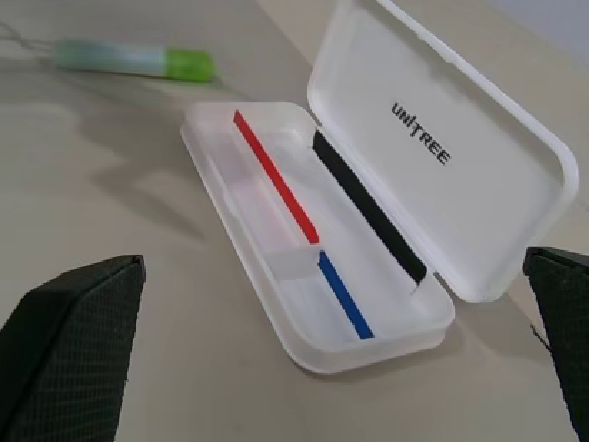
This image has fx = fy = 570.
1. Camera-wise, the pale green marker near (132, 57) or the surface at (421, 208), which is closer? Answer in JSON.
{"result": "surface at (421, 208)"}
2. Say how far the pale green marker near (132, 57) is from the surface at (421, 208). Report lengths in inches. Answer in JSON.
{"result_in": 9.5}
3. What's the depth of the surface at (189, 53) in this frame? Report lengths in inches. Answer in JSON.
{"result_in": 16.5}
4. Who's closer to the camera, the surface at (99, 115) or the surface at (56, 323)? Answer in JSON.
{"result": "surface at (56, 323)"}
